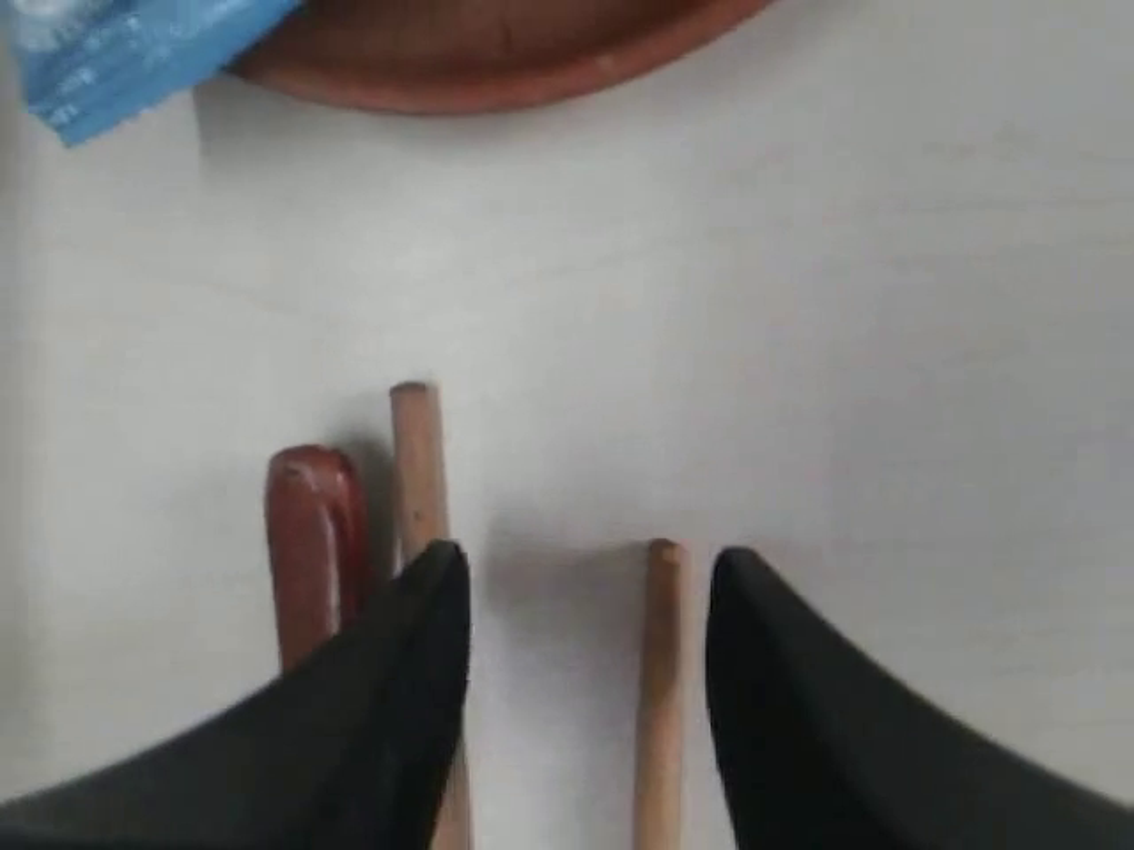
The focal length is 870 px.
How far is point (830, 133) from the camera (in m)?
0.127
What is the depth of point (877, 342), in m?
0.129
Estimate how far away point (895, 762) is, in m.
0.068
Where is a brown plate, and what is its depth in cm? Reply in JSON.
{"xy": [450, 57], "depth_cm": 12.1}
